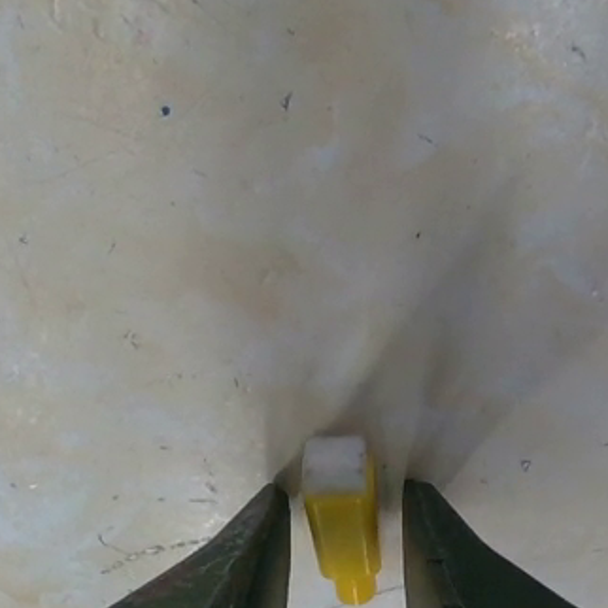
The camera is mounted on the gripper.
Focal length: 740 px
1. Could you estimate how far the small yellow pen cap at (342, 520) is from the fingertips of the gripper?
approximately 10 mm
